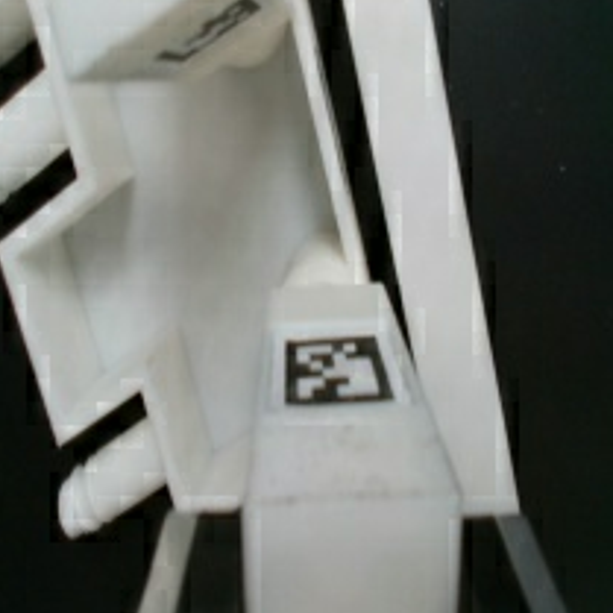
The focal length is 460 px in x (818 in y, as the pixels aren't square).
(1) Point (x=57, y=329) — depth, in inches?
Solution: Close to 6.0 inches.
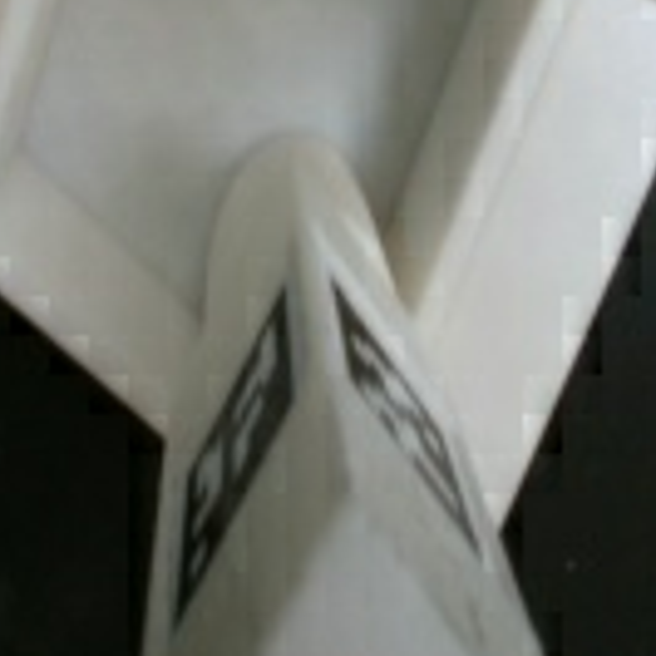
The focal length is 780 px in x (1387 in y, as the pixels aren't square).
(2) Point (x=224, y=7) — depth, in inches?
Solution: Close to 5.5 inches.
